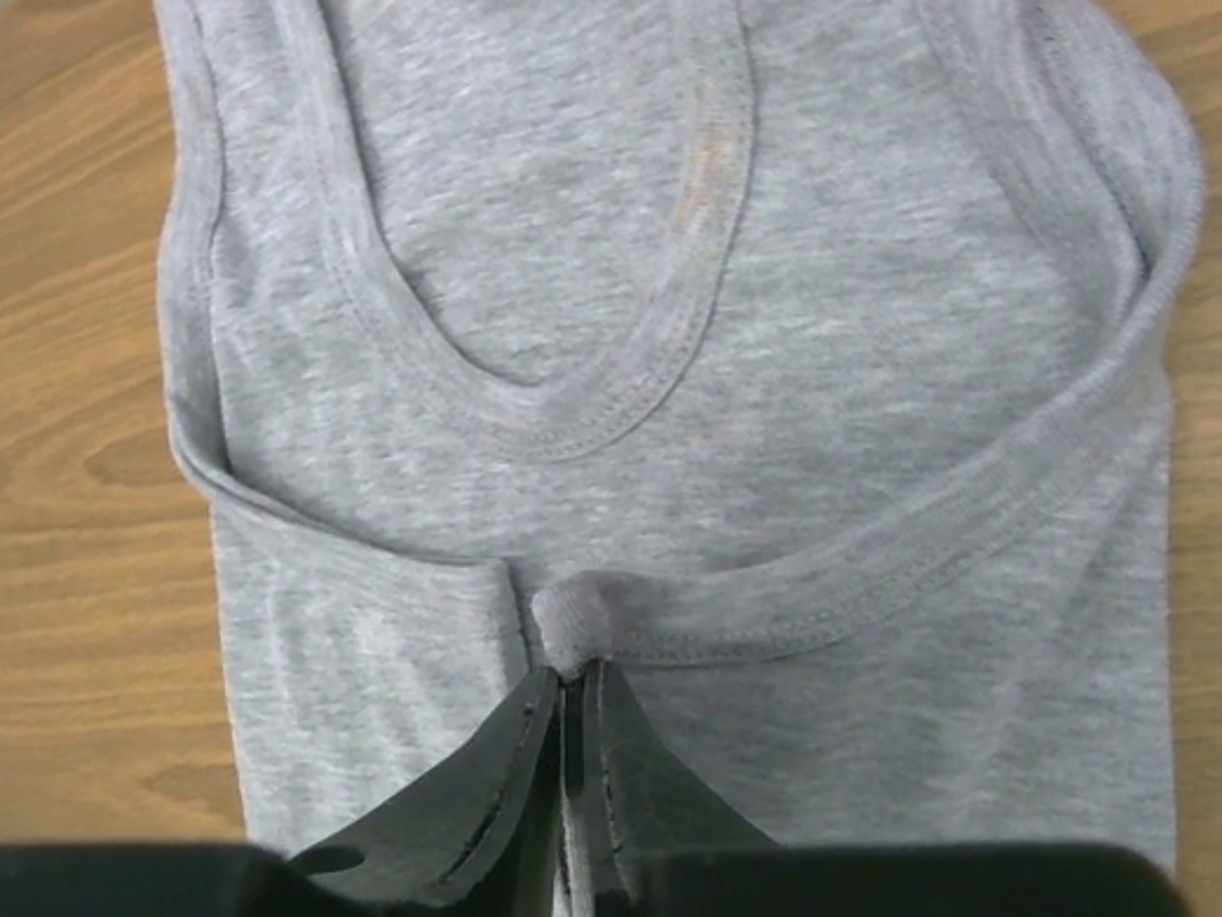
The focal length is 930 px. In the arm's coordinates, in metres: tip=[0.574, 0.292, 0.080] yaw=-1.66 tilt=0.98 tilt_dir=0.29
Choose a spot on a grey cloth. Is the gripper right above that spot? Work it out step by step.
Grey cloth: at (702, 343)
Going straight down, the gripper lands at: (572, 686)
Gap right in the image ≈ 0.009 m
Gap up in the image ≈ 0.062 m
Image right, in the arm's axes = (cos(yaw), sin(yaw)) = (cos(-1.66), sin(-1.66)) = (-0.089, -0.996)
Image up, in the arm's axes = (-sin(yaw), cos(yaw)) = (0.996, -0.089)
Move = gap right × image right + gap up × image up = 0.009 × (-0.089, -0.996) + 0.062 × (0.996, -0.089) = (0.061, -0.014) m
New position = tip + move = (0.574, 0.292) + (0.061, -0.014) = (0.635, 0.278) m
Length of the move = √(0.061² + (-0.014)²) = 0.063 m
Lined up (within 0.02 m)? 0.063 ≥ 0.02, so no
